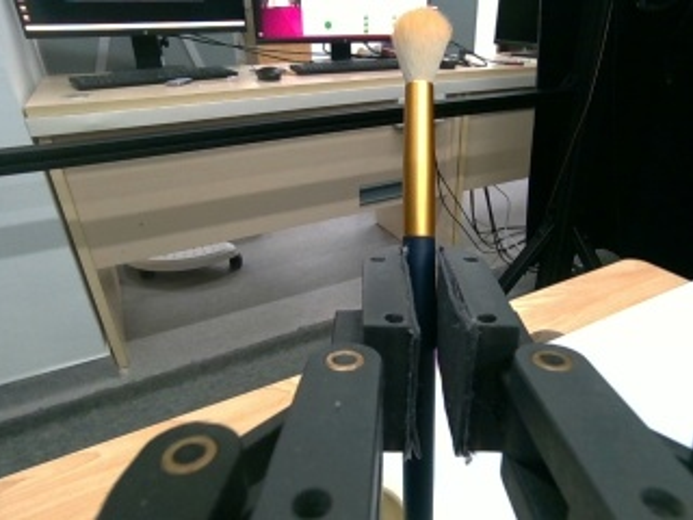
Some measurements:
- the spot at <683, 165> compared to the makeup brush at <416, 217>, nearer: The makeup brush at <416, 217>
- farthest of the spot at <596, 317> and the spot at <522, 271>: The spot at <522, 271>
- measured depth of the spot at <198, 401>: 4.2 feet
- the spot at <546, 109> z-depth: 4.4 feet
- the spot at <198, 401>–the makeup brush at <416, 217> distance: 4.3 feet
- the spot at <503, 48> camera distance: 7.0 feet
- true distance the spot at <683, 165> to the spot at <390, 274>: 5.1 feet
